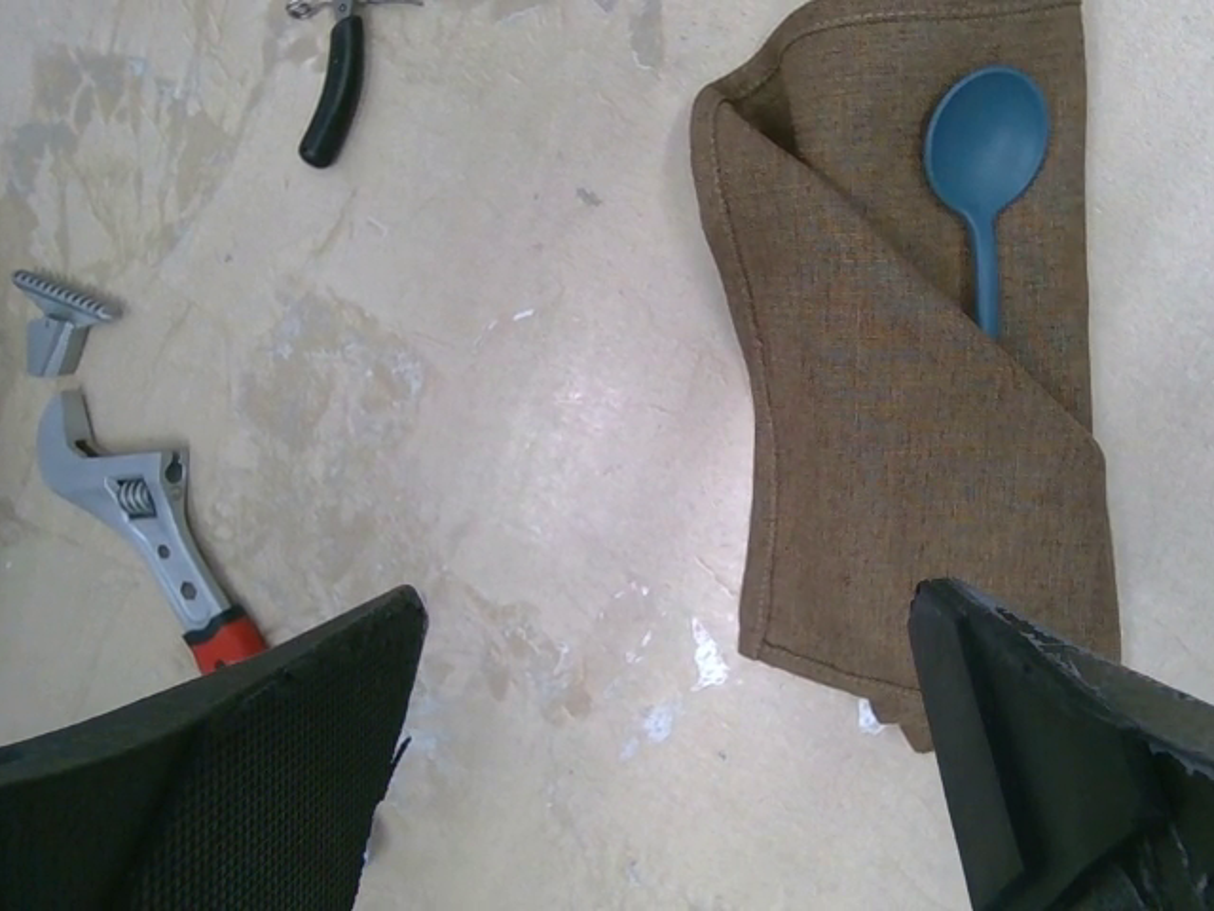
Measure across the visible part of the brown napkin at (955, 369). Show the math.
Real size ~ 11.8 cm
Edges: (751, 382), (1088, 361)
Size in pixels = sqrt((1088 - 751)**2 + (382 - 361)**2) = 338 px
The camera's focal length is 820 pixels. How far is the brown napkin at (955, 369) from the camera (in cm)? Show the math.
Distance from the camera = focal length * real size / size in pixels = 820 * 11.8 / 338 = 28.6 cm
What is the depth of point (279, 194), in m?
0.339
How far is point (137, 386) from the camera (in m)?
0.366
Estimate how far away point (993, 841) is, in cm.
11.6
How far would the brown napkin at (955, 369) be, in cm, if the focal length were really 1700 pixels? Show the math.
Distance from the camera = focal length * real size / size in pixels = 1700 * 11.8 / 338 = 59.3 cm
